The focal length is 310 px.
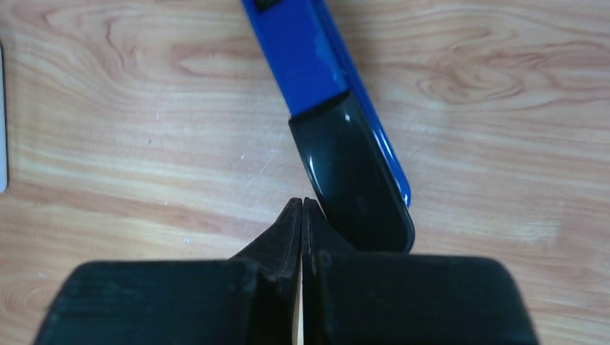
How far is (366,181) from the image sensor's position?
11.1 cm

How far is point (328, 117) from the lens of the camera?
0.362 ft

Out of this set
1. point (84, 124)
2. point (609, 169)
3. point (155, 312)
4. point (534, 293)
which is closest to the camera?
point (155, 312)

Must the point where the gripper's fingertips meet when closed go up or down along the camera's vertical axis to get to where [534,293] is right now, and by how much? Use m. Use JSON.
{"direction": "down", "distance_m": 0.047}

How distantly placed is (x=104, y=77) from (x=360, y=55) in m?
0.14

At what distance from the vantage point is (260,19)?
0.11 meters

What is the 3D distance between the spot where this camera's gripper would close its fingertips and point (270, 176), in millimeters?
31

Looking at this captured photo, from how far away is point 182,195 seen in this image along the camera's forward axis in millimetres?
187

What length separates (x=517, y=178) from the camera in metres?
0.15

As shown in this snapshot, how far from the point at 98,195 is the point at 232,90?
0.12m

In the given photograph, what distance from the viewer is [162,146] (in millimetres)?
181

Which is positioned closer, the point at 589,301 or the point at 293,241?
the point at 293,241

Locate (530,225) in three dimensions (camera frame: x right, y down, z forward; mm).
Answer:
(115, 27, 154)

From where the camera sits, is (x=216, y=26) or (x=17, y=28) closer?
(x=216, y=26)

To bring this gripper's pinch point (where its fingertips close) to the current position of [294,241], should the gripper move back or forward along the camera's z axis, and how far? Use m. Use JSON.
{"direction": "back", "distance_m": 0.057}

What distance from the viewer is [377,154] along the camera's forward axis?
109 mm

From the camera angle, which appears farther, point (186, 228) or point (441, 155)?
point (186, 228)

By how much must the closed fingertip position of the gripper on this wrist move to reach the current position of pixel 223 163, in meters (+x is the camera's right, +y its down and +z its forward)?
(-0.039, -0.022, 0.027)

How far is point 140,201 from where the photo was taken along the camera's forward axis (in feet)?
0.63

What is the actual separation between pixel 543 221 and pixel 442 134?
0.07m

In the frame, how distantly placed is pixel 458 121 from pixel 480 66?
1.03 inches

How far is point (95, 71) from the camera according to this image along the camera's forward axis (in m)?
0.18

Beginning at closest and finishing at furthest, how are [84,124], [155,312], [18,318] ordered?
[155,312]
[84,124]
[18,318]

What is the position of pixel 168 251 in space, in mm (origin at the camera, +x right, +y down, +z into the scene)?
(-86, 52, 199)

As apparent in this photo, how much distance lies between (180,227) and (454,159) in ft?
0.53

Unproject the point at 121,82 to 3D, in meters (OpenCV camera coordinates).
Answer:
(-0.103, -0.051, 0.176)

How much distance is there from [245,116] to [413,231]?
0.10m
